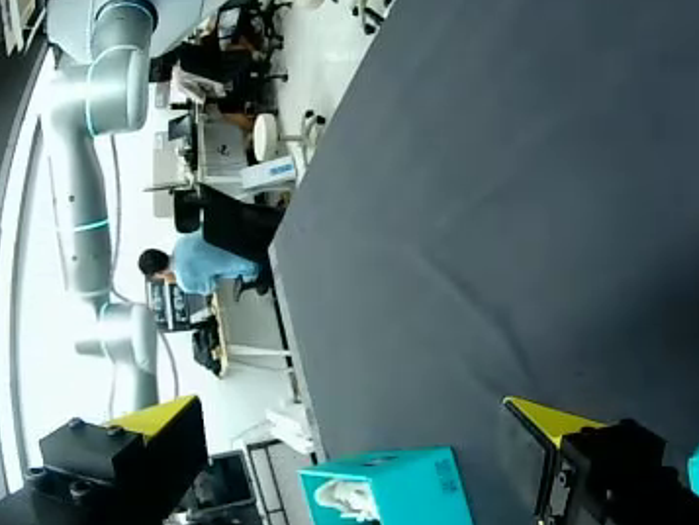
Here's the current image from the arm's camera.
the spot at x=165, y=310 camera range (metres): 3.115
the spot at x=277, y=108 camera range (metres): 3.617
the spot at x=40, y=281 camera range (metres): 2.889
